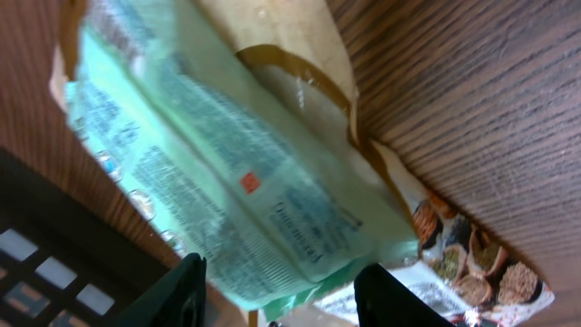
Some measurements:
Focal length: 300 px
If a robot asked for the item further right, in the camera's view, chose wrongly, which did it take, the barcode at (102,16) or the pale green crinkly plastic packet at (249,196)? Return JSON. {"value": "the barcode"}
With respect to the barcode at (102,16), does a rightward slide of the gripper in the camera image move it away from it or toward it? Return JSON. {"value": "away from it"}
